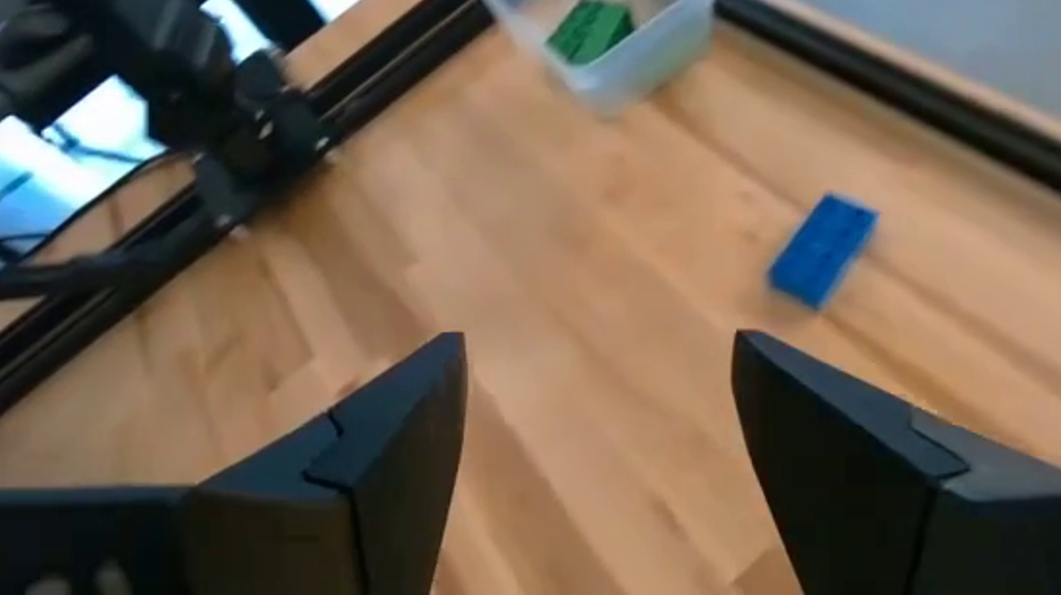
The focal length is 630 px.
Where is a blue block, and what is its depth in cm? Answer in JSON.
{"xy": [824, 248], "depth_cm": 35.8}
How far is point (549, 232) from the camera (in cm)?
45.2
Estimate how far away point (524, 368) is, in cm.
40.4
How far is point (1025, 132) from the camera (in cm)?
36.4
